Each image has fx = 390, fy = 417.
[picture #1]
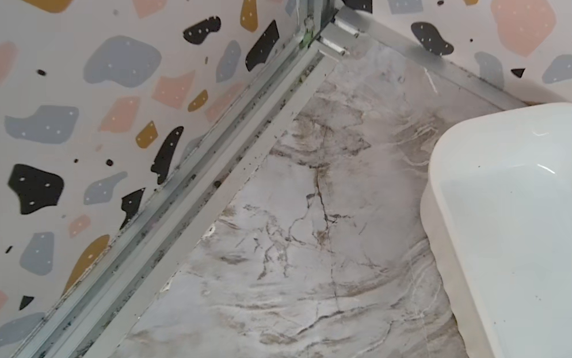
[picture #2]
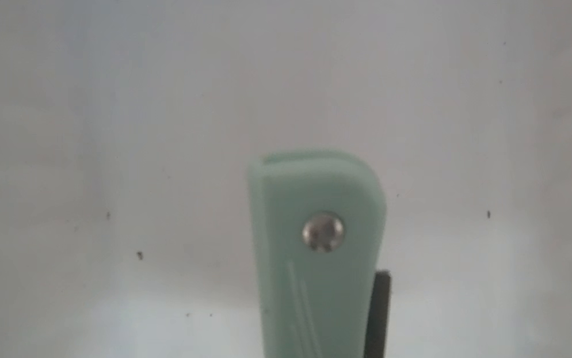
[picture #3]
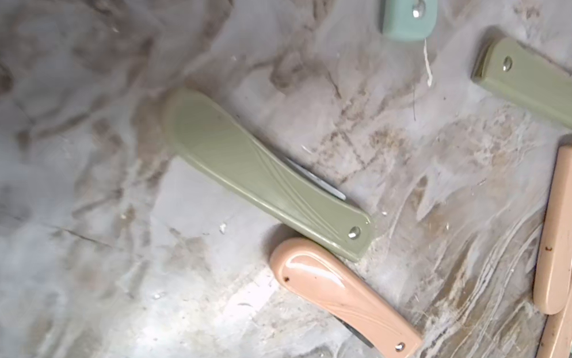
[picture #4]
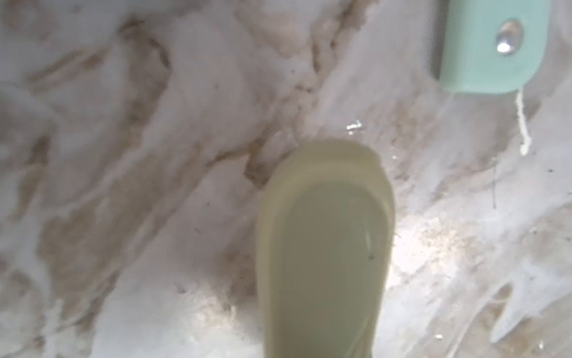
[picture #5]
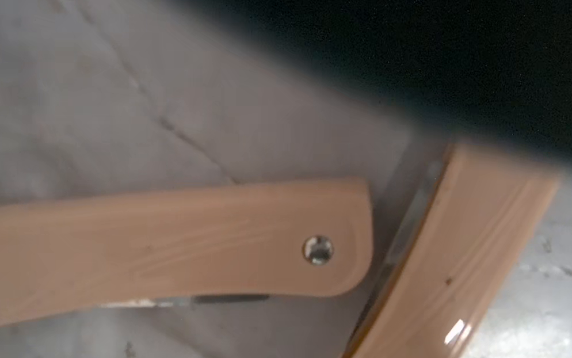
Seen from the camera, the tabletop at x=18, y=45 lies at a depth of 3.0in.
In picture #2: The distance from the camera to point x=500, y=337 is 4.4in.
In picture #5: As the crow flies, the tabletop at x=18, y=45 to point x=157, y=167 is 1.2in.
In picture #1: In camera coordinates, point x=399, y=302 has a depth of 11.1in.
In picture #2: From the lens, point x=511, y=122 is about 4.3in away.
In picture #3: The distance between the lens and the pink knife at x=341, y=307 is 6.8in.
